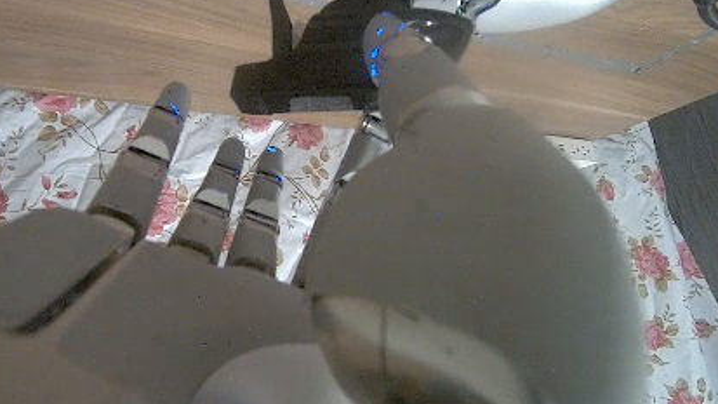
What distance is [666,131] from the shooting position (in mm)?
1904

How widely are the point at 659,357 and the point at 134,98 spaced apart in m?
1.012

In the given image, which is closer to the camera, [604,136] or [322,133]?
[322,133]

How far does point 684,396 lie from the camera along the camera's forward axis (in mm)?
835

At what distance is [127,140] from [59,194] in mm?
108

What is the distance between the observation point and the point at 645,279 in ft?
2.888

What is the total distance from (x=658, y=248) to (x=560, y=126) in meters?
0.324

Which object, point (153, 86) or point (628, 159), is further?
point (628, 159)

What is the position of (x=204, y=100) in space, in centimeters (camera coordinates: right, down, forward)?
(-22.5, -13.6, 52.6)

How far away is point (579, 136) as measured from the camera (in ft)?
2.812

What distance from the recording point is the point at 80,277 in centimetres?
5.7

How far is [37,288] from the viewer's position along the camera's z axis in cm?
5.2

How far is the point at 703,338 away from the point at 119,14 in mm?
1111

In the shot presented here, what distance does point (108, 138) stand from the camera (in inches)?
19.33

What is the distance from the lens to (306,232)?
1.921 feet

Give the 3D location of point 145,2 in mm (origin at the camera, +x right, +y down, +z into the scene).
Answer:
(-212, -182, 346)

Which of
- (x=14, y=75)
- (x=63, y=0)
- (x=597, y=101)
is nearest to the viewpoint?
(x=63, y=0)

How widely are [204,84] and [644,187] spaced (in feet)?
2.959

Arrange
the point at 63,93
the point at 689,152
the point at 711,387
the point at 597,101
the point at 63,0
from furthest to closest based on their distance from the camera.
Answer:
the point at 689,152 → the point at 711,387 → the point at 597,101 → the point at 63,93 → the point at 63,0

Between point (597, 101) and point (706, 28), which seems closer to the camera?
point (706, 28)

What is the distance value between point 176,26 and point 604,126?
2.570 feet

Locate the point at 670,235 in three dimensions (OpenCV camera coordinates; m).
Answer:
(0.612, 0.058, 0.901)

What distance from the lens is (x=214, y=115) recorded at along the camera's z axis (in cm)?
57.2
